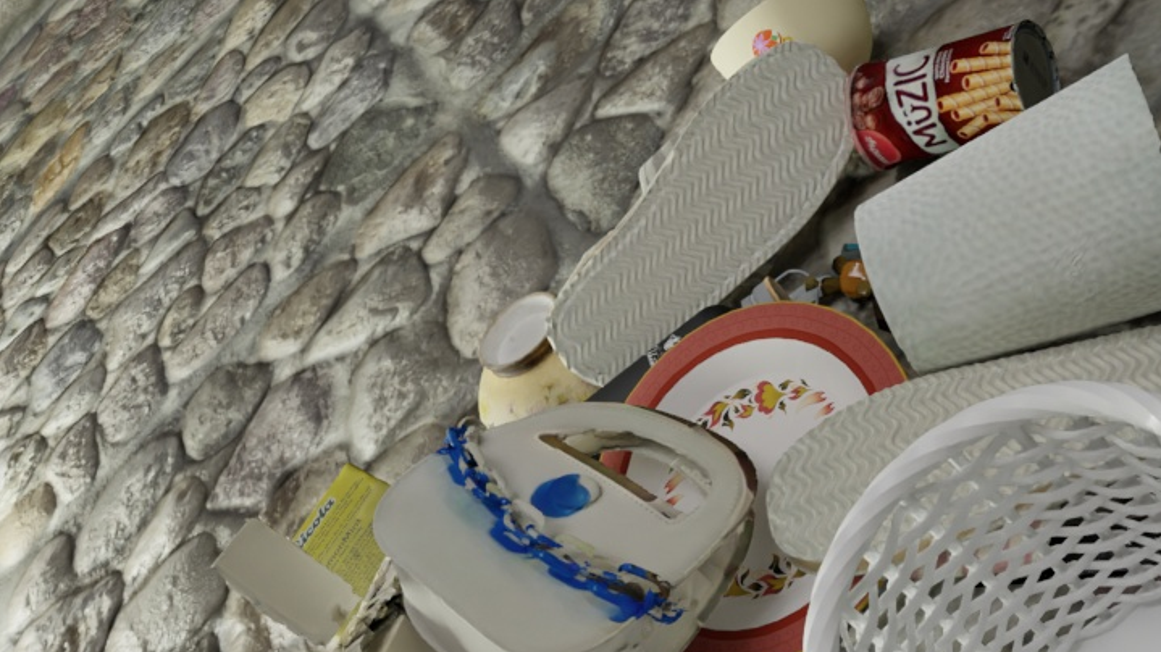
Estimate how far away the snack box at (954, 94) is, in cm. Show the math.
Edges: (852, 127), (1057, 70)
True size ~ 13.7 cm
Apparent size = sqrt((1057 - 852)**2 + (127 - 70)**2) = 213 px
Focal length ~ 1480 px
Depth = focal length * true size / apparent size = 1480 * 13.7 / 213 = 95.2 cm
